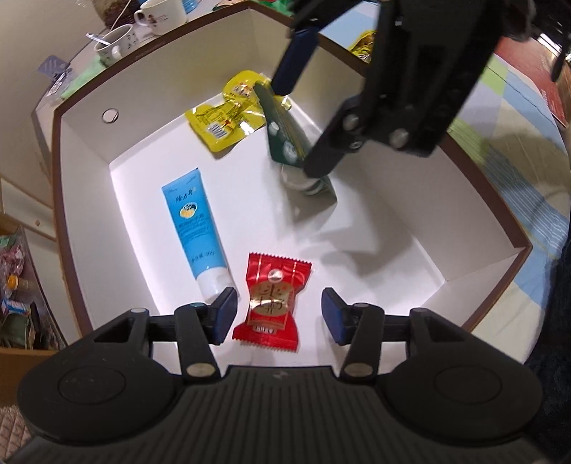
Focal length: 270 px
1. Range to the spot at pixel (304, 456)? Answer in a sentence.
Relative to the camera, the spot at pixel (304, 456) sits at a depth of 3.5 cm.
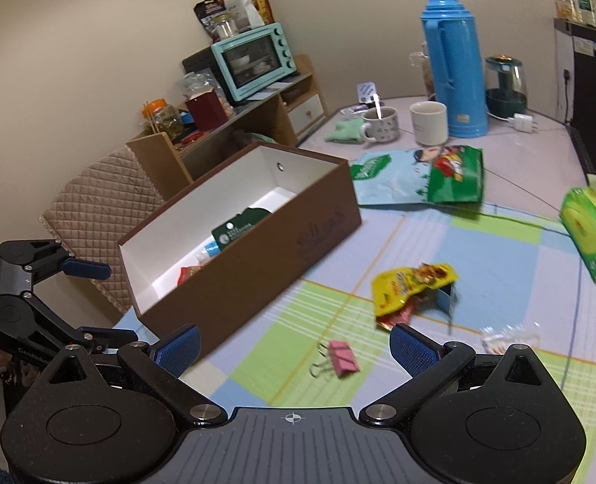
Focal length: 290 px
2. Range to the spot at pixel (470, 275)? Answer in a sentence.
Relative to the camera, the spot at pixel (470, 275) sits at a depth of 34.1 cm.
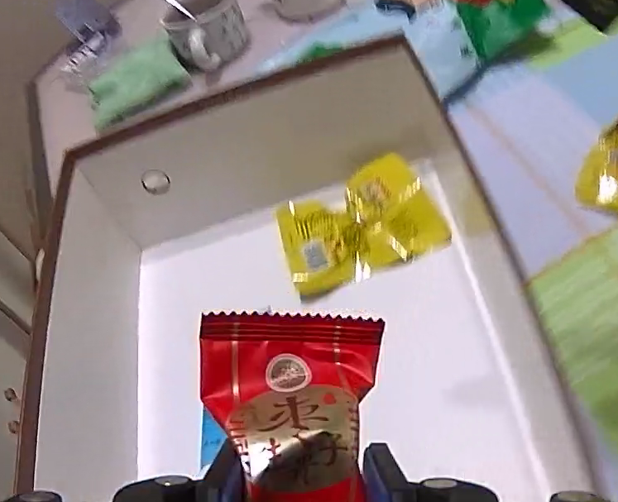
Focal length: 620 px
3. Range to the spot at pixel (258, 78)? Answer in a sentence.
Relative to the camera, the spot at pixel (258, 78) sits at a depth of 39.3 cm.
